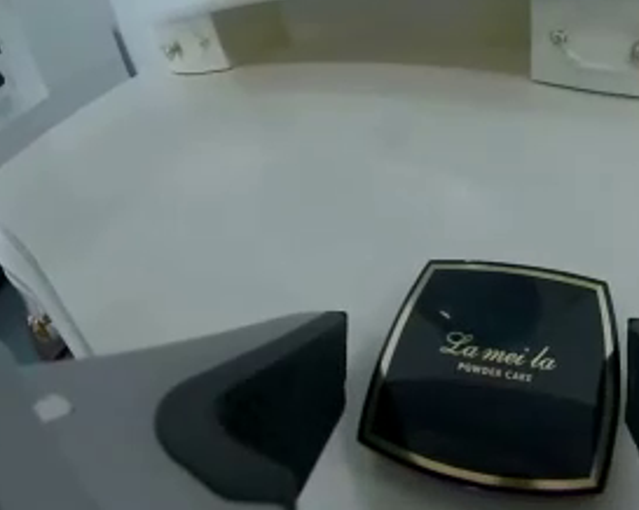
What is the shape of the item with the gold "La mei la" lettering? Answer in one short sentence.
It is roughly square with gently curved edges.

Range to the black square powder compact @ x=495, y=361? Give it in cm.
9.6cm

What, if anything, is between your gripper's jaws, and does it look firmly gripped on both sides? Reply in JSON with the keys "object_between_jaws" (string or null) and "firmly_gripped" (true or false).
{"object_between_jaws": "black powder compact", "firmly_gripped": false}

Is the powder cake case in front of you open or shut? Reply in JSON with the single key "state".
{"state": "shut"}

